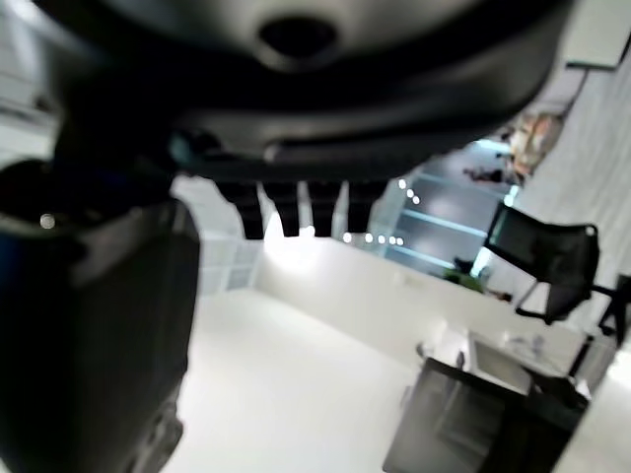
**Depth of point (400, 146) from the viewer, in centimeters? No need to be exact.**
6 centimeters.

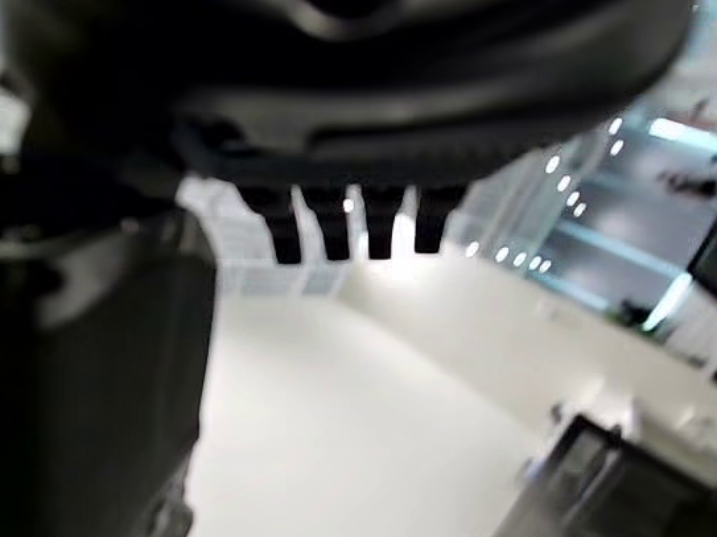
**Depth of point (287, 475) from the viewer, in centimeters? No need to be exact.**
111 centimeters.

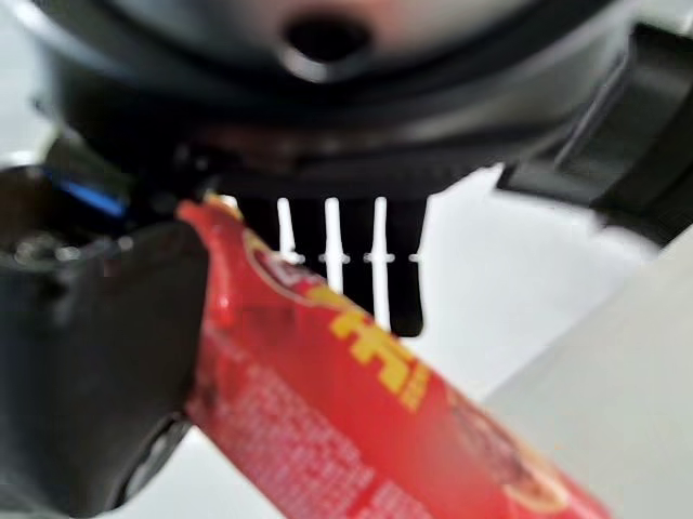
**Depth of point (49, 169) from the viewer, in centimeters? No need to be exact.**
5 centimeters.

